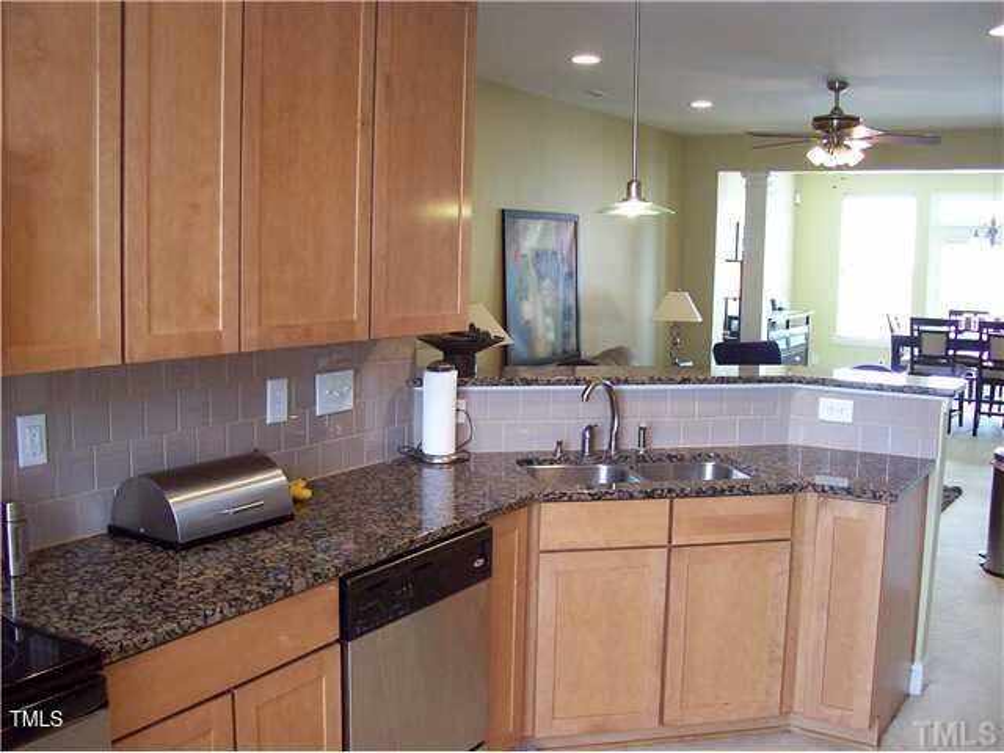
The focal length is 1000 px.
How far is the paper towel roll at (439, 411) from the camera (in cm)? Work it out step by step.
Opposite edges: (439, 363), (438, 459)
True size ≈ 31.1 cm
Size in the image = √((439 − 438)² + (459 − 363)²) = 96 px
Distance = focal length × true size ÷ size in the image = 1000 × 31.1 ÷ 96 = 324.0 cm
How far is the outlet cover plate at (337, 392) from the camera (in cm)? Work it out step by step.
Opposite edges: (334, 371), (334, 414)
True size ≈ 13.2 cm
Size in the image = 414 − 371 = 43 px
Distance = focal length × true size ÷ size in the image = 1000 × 13.2 ÷ 43 = 307.0 cm
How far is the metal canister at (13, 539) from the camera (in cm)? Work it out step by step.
Opposite edges: (12, 500), (15, 577)
True size ≈ 16.0 cm
Size in the image = √((15 − 12)² + (577 − 500)²) = 77 px
Distance = focal length × true size ÷ size in the image = 1000 × 16.0 ÷ 77 = 207.8 cm
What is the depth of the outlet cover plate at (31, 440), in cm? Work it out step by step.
Opposite edges: (30, 414), (33, 466)
True size ≈ 11.5 cm
Size in the image = √((33 − 30)² + (466 − 414)²) = 52 px
Distance = focal length × true size ÷ size in the image = 1000 × 11.5 ÷ 52 = 221.2 cm
